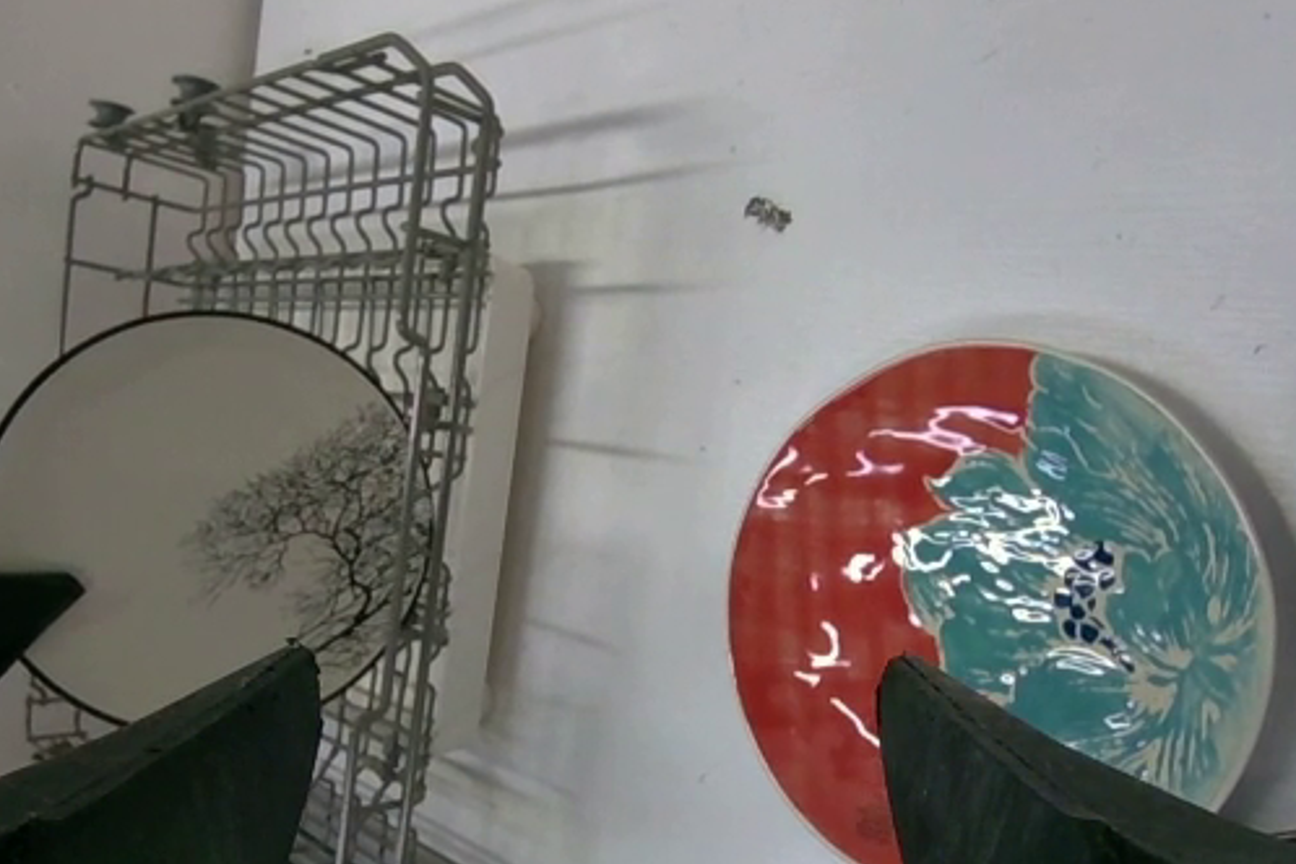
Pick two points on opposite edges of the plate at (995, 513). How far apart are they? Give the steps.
Physical span ≈ 21.1 cm
Edge pixels: (733, 658), (1252, 534)
Apparent span = sqrt((1252 - 733)^2 + (658 - 534)^2) = 534 px
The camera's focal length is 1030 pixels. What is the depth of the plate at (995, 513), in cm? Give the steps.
Depth = focal length * physical span / apparent span = 1030 * 21.1 / 534 = 40.7 cm
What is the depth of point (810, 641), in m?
0.447
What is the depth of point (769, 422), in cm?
48.3
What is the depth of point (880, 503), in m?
0.430
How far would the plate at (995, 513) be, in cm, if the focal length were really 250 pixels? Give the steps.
Depth = focal length * physical span / apparent span = 250 * 21.1 / 534 = 9.9 cm
